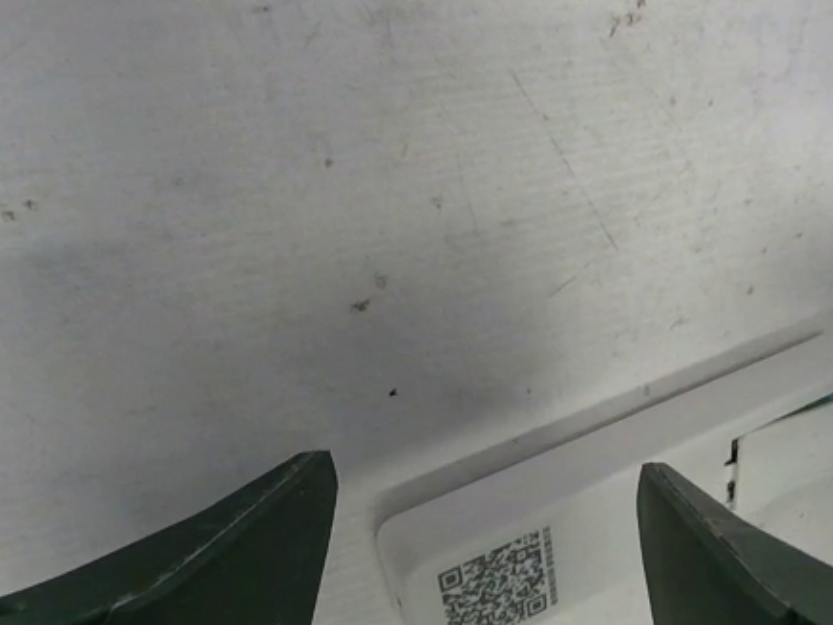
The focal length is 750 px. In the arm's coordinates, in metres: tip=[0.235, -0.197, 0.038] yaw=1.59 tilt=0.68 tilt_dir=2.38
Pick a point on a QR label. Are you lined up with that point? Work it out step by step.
QR label: at (501, 589)
Spot straight below the gripper: (428, 421)
Error right in the image ≈ 0.008 m
Error up in the image ≈ -0.037 m
Image right, in the arm's axes = (cos(yaw), sin(yaw)) = (cos(1.59), sin(1.59)) = (-0.019, 1.000)
Image up, in the arm's axes = (-sin(yaw), cos(yaw)) = (-1.000, -0.019)
Move = error right × image right + error up × image up = 0.008 × (-0.019, 1.000) + (-0.037) × (-1.000, -0.019) = (0.037, 0.009) m
Goal = tip + move = (0.235, -0.197) + (0.037, 0.009) = (0.272, -0.188) m
Distance to move = √(0.037² + 0.009²) = 0.038 m
Lined up (within 0.02 m)? 0.038 ≥ 0.02, so no
